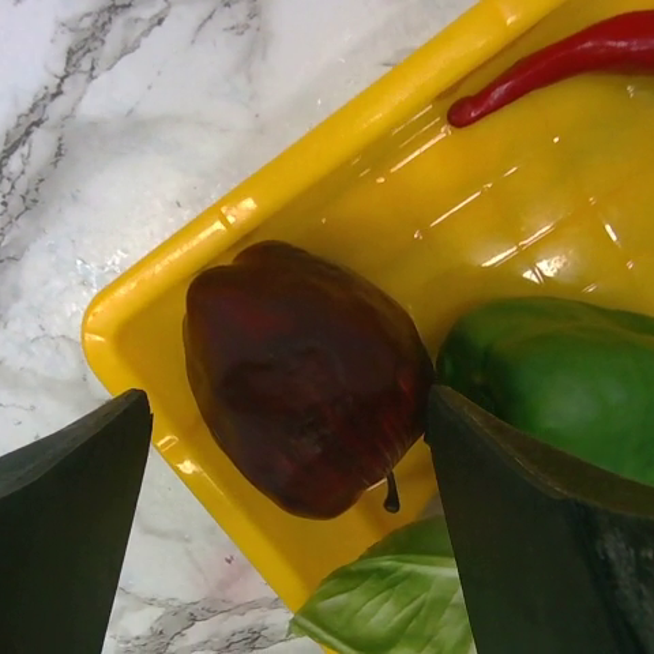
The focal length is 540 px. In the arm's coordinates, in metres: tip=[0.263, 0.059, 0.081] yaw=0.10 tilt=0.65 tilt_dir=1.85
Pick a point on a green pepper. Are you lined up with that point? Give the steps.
Green pepper: pixel (621, 388)
Going straight down, the gripper lands at: (287, 400)
Offset right in the picture ≈ 0.087 m
Offset up in the picture ≈ 0.006 m
Picture right, in the arm's axes = (cos(yaw), sin(yaw)) = (cos(0.10), sin(0.10)) = (0.995, 0.100)
Picture up, in the arm's axes = (-sin(yaw), cos(yaw)) = (-0.100, 0.995)
Move = offset right × picture right + offset up × picture up = 0.087 × (0.995, 0.100) + 0.006 × (-0.100, 0.995) = (0.086, 0.015) m
Target = tip + move = (0.263, 0.059) + (0.086, 0.015) = (0.349, 0.074) m
Distance to move = √(0.086² + 0.015²) = 0.087 m
Lined up (within 0.02 m)? 0.087 ≥ 0.02, so no
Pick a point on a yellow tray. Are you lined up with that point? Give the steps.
Yellow tray: pixel (597, 190)
Going straight down, the gripper lands at: (287, 400)
Offset right in the picture ≈ 0.100 m
Offset up in the picture ≈ 0.057 m
Picture right, in the arm's axes = (cos(yaw), sin(yaw)) = (cos(0.10), sin(0.10)) = (0.995, 0.100)
Picture up, in the arm's axes = (-sin(yaw), cos(yaw)) = (-0.100, 0.995)
Move = offset right × picture right + offset up × picture up = 0.100 × (0.995, 0.100) + 0.057 × (-0.100, 0.995) = (0.094, 0.067) m
Target = tip + move = (0.263, 0.059) + (0.094, 0.067) = (0.357, 0.126) m
Distance to move = √(0.094² + 0.067²) = 0.115 m
Lined up (within 0.02 m)? 0.115 ≥ 0.02, so no
